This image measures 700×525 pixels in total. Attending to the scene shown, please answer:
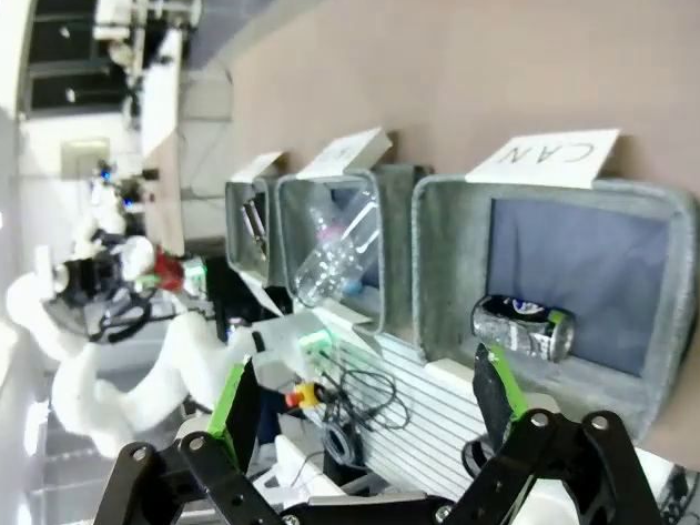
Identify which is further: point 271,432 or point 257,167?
point 271,432

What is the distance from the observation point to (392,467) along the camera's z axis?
2.871 ft

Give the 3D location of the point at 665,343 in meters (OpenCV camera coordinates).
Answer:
(0.282, 0.071, 0.277)

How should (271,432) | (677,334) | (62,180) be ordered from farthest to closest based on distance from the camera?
(62,180) > (271,432) > (677,334)

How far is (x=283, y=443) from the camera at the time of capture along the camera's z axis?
113.1 centimetres

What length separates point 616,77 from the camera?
0.991ft

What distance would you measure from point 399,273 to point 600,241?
245 mm

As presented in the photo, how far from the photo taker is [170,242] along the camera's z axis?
1.848m

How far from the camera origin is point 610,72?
305 mm

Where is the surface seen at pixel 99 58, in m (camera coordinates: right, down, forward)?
(-2.736, -2.235, 3.392)

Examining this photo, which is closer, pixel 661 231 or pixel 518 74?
pixel 661 231

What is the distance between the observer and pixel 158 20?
324.1cm

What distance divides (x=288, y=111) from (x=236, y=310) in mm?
1782

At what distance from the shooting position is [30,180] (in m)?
3.386

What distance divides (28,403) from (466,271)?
14.188ft

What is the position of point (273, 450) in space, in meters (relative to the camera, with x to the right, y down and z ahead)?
(-0.450, 1.092, 2.150)

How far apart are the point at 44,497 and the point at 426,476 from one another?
3.320 m

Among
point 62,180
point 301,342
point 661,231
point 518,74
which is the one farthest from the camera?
point 62,180

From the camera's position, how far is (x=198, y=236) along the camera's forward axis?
227.8 centimetres

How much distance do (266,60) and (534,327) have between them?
0.819 metres

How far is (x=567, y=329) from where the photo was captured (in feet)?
1.219

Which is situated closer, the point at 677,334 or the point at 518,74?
the point at 677,334

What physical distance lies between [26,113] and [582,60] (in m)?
4.970
